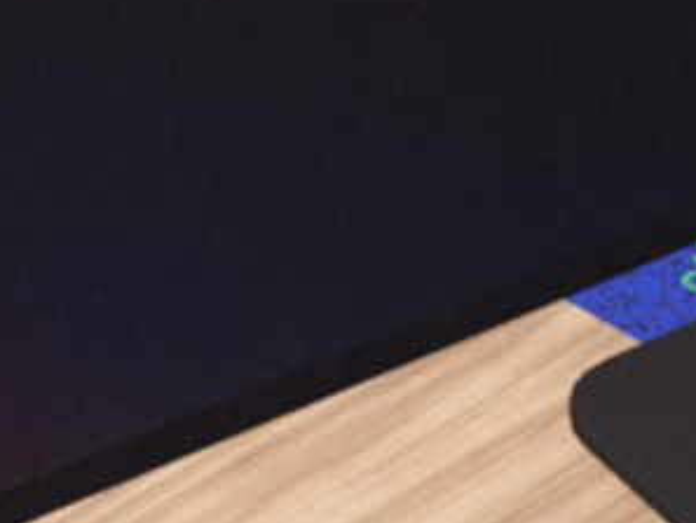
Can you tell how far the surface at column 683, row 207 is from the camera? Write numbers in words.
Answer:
four hundred forty-five millimetres
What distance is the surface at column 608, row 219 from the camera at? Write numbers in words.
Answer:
four hundred thirty-five millimetres
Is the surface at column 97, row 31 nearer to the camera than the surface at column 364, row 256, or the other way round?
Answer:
the surface at column 97, row 31
